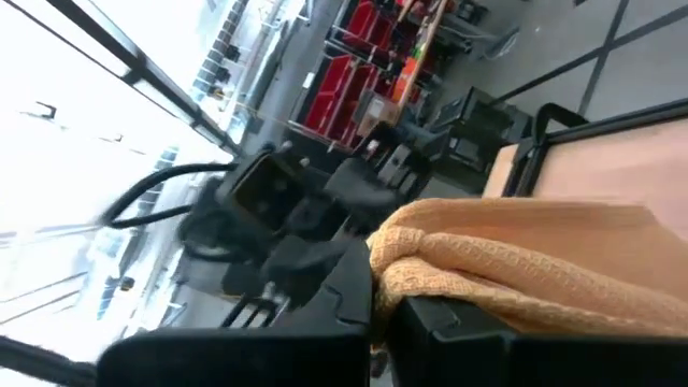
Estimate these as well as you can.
| depth reading for the spot at pixel <471, 174> (centimeters) | 231 |
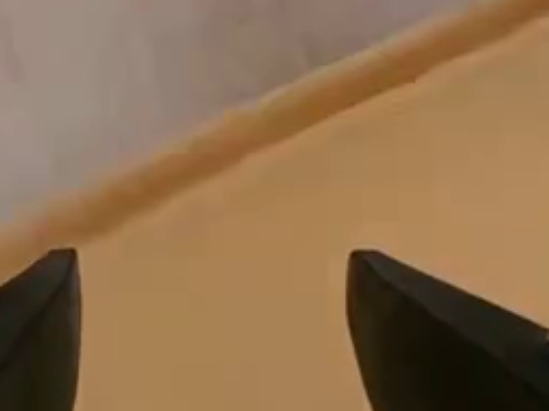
| depth reading for the spot at pixel <145, 278> (centimeters) | 22 |
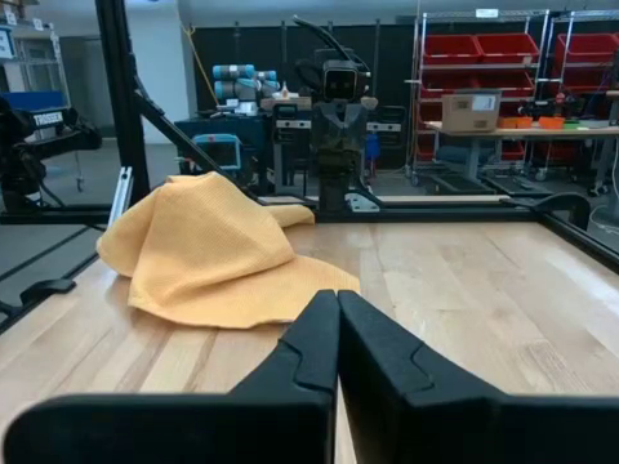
| depth reading for the spot at pixel <521, 377> (centimeters) | 36 |
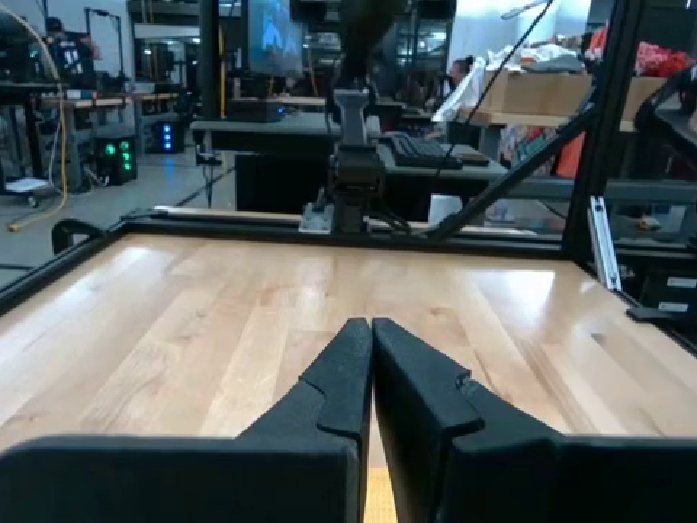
| depth reading for the spot at pixel <262, 100> (centimeters) | 117 |
